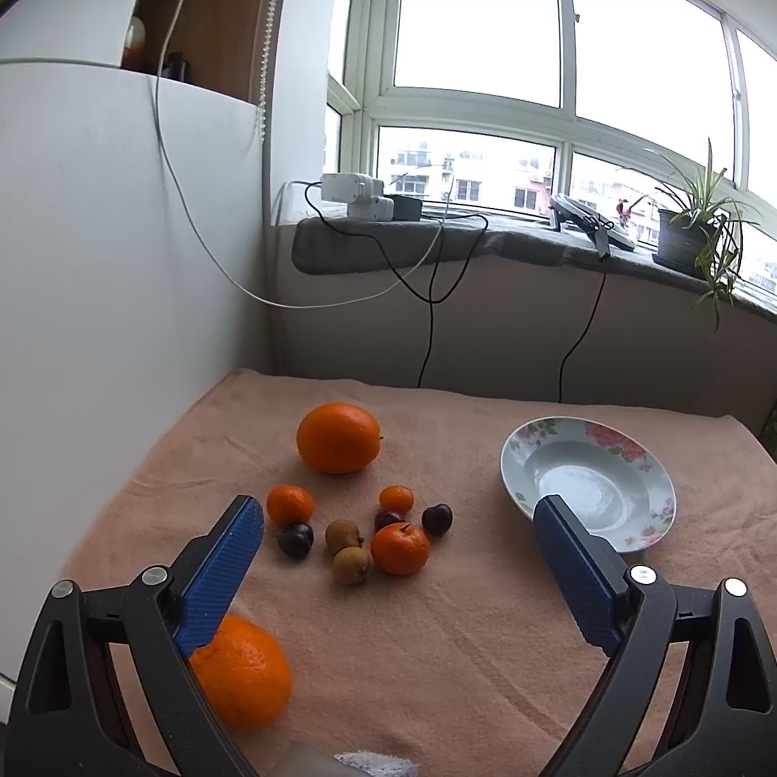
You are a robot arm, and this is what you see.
**the large orange @ (x=337, y=438) how wide
A: 12.7cm
B: 2.7cm
C: 7.5cm
D: 4.5cm**
C

**Which is at a greater distance from the camera, the pink cloth @ (x=456, y=667) or the large orange @ (x=337, y=438)?
A: the large orange
B: the pink cloth**
A

**I want to know how far the large orange @ (x=337, y=438) is from the flowered plate @ (x=615, y=486).
A: 27.6cm
B: 57.8cm**
A

**What depth would a depth sensor at the camera report for the flowered plate @ (x=615, y=486)?
A: 11.3cm
B: 31.4cm
C: 18.9cm
D: 6.8cm**
B

